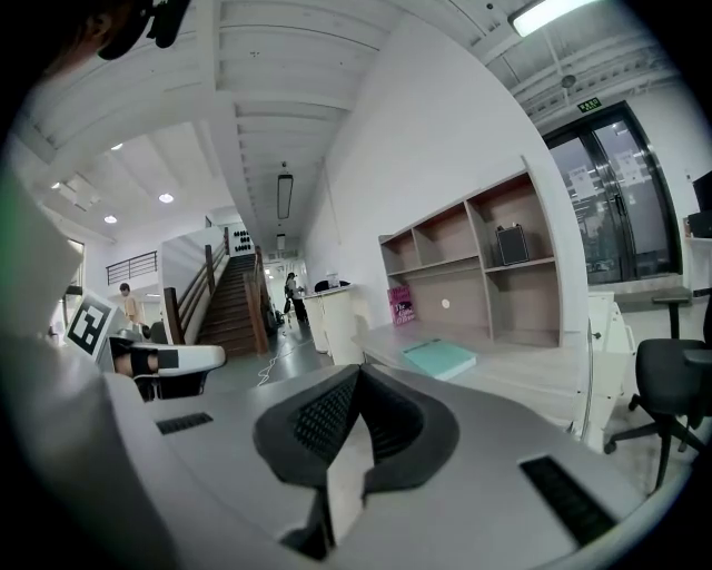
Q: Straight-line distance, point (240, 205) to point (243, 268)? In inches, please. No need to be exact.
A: Around 117 in.
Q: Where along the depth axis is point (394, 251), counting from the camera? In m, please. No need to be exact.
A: Around 1.12 m.
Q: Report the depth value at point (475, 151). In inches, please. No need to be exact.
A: Around 21 in.
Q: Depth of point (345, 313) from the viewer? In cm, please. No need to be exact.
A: Around 139 cm.
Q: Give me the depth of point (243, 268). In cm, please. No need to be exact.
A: Around 461 cm.
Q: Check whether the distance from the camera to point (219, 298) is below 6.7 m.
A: Yes.
